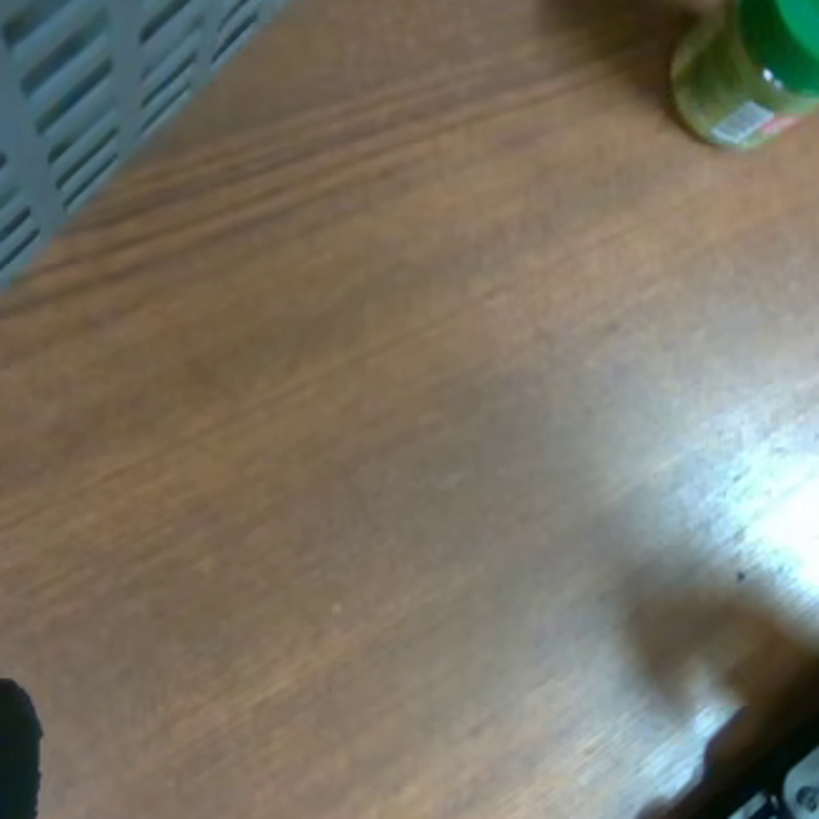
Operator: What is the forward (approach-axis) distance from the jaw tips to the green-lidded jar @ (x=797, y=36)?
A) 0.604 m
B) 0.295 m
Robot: B)
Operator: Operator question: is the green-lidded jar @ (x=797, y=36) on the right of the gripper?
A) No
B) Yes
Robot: B)
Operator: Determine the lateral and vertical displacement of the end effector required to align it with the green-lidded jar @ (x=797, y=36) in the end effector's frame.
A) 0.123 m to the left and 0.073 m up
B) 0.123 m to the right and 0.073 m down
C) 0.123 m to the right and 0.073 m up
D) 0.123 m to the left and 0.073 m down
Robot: C)
